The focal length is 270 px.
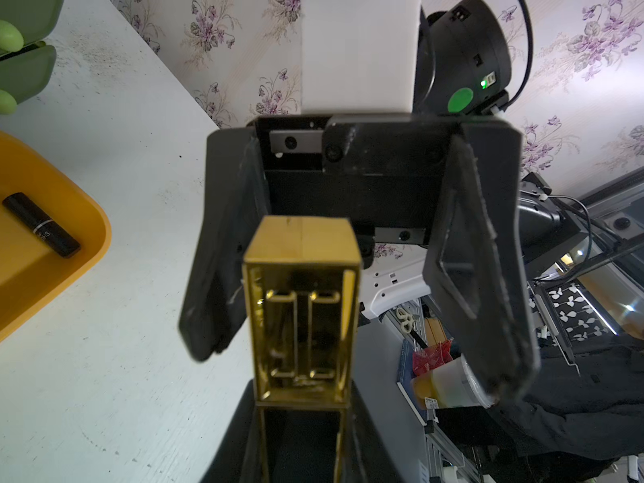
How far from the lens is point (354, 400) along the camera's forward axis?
8.0 centimetres

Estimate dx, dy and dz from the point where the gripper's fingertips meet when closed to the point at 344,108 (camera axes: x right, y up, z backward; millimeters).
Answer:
(12, 99, -13)

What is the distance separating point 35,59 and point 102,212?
0.20 meters

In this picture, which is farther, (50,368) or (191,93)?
(191,93)

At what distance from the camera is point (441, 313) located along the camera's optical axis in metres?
0.10

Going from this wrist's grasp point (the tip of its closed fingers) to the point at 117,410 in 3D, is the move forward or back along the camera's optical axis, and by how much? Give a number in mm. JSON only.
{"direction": "forward", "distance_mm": 178}

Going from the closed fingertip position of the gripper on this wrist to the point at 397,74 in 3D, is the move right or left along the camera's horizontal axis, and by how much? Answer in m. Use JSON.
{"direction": "right", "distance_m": 0.031}

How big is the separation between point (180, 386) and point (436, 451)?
27.42 inches

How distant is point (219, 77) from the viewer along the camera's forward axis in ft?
2.14

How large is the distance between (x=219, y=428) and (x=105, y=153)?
39.7 cm

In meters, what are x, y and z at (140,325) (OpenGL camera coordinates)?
(-0.222, -0.096, -0.326)

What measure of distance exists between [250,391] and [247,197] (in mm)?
59

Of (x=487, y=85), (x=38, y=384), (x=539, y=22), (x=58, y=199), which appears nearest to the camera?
(x=487, y=85)

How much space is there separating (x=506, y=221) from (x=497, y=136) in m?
0.03

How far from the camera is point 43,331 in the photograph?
0.26 meters

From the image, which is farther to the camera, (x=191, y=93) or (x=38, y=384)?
(x=191, y=93)

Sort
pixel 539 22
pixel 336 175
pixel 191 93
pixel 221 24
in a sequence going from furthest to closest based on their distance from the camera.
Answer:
pixel 191 93, pixel 221 24, pixel 539 22, pixel 336 175

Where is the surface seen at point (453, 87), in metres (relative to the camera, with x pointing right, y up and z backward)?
(0.079, 0.088, -0.166)

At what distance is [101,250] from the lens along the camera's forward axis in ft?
0.88

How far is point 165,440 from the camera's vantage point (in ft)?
0.97

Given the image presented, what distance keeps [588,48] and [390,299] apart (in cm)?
55.8

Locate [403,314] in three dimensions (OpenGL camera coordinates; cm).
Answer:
(28.2, -23.9, -96.1)

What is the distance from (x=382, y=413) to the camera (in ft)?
2.01

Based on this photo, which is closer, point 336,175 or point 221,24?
point 336,175

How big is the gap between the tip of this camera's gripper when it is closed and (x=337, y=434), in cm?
2.1

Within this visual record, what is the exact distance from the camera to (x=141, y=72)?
1.725 feet

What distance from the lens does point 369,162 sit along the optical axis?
109mm
